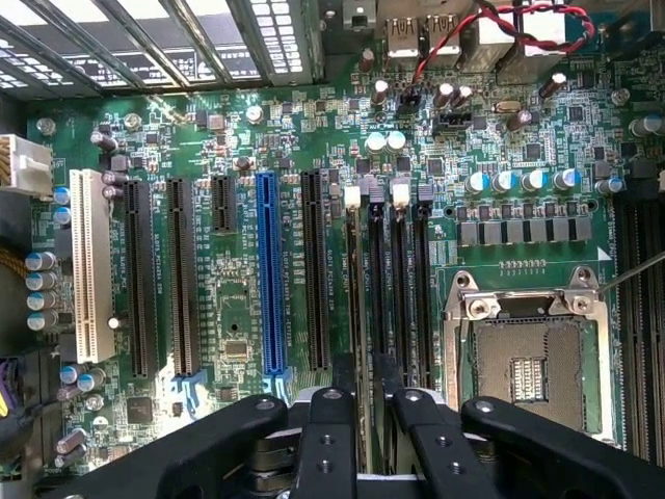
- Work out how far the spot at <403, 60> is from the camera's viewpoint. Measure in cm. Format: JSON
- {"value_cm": 18.0}
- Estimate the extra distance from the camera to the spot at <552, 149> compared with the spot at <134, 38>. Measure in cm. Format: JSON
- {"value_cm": 4.1}
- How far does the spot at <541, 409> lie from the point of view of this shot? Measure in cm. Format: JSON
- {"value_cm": 18.7}
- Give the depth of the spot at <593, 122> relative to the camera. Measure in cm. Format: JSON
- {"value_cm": 18.9}
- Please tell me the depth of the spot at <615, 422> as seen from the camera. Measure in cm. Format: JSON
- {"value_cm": 18.8}
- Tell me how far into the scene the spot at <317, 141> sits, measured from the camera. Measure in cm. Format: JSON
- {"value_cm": 19.3}
